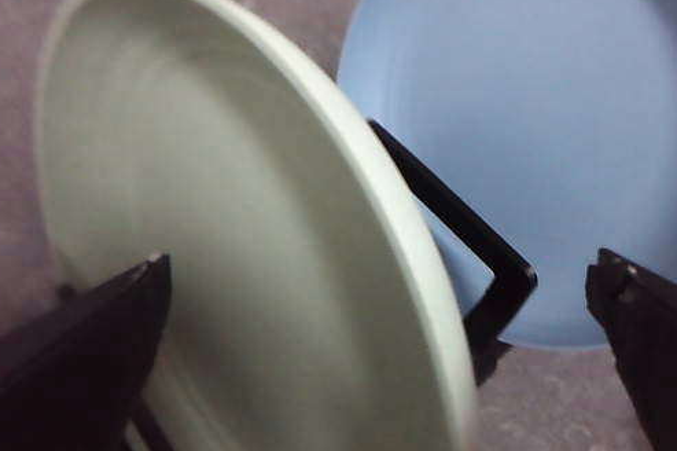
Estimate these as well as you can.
how far forward along the approach axis is the blue plate @ (581, 91) relative to the finger tips
I need it in centimetres.
Answer:
15.3 centimeters forward.
how far forward along the approach axis is the green plate @ (209, 227) relative to the finger tips
I need it in centimetres.
Answer:
7.6 centimeters forward.
Lateral offset, tool tip to the green plate @ (209, 227)? I need it in centimetres.
Answer:
Maybe 6.0 centimeters to the left.
For alignment with the blue plate @ (581, 91), is a left correction of the hand required? True or false?
Answer:
false
